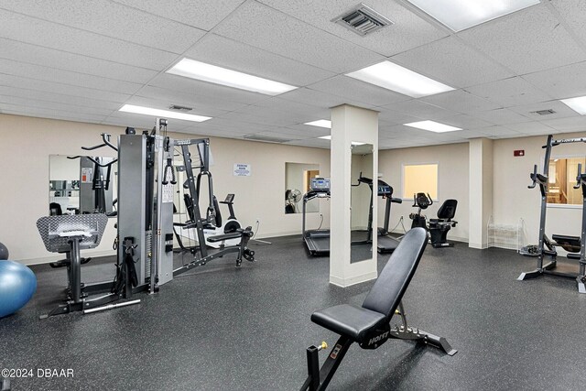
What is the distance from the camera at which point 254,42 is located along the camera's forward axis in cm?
239

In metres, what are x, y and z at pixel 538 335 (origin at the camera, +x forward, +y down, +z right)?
(2.84, 1.23, 2.16)

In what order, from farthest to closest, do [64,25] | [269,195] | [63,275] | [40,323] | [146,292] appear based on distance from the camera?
[269,195]
[63,275]
[146,292]
[40,323]
[64,25]

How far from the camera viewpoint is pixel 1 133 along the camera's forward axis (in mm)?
4859

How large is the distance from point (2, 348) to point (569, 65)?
5201 mm

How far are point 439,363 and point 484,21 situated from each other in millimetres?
2372

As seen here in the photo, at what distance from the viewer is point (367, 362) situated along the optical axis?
2387 mm

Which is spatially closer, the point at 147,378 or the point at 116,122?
the point at 147,378

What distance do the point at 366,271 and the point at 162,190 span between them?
2.92m

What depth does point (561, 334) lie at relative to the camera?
113 inches

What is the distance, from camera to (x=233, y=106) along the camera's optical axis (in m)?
4.34

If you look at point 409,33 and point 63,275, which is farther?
point 63,275

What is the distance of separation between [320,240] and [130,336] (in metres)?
4.63

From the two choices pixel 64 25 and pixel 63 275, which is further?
pixel 63 275

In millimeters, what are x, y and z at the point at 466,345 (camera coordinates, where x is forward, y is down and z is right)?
(2646, 1234, 1426)

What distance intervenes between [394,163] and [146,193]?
23.4 feet

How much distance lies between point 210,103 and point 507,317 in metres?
4.16

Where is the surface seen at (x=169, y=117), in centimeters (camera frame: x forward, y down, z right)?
(510, -123, -195)

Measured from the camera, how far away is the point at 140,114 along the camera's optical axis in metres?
4.75

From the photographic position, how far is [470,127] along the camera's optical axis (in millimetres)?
5629

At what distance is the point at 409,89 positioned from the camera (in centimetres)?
357

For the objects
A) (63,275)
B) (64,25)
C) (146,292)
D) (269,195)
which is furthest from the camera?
(269,195)

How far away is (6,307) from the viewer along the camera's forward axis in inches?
117
